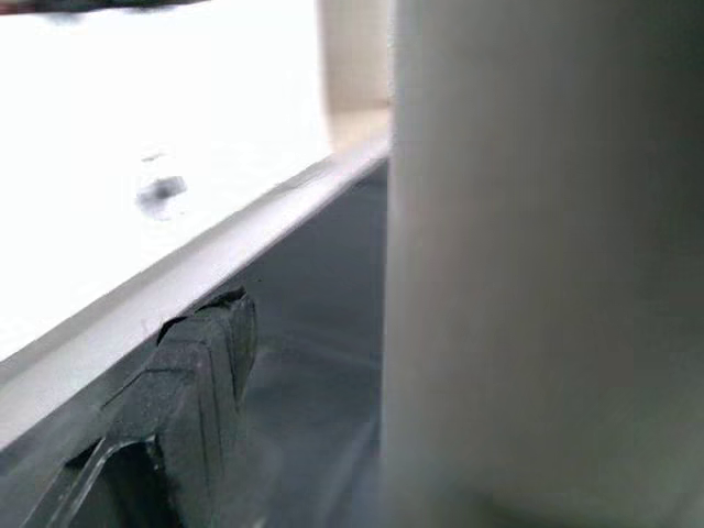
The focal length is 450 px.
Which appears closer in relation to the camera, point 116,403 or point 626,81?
point 626,81

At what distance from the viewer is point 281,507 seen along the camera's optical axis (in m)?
0.180

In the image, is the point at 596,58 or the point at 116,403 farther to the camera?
the point at 116,403

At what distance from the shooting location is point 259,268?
1.115ft

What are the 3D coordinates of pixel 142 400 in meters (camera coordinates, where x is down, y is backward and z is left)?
(0.021, -0.064, 0.030)

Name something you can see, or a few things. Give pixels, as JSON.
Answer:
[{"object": "leg", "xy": [540, 264]}]

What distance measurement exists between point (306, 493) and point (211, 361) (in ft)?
0.443

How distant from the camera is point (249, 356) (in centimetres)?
9.3

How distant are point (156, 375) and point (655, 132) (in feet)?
0.231

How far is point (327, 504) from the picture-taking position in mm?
180

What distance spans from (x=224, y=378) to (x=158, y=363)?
14mm

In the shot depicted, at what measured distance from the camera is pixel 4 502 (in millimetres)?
189

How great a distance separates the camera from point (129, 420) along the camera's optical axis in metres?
0.061

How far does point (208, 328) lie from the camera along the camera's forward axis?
0.271 feet

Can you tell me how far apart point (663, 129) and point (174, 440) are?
2.76 inches

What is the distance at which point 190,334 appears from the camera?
0.262ft

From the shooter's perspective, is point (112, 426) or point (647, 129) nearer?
point (647, 129)

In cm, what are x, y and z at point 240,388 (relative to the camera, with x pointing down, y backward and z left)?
(2.6, -8.8, 2.2)
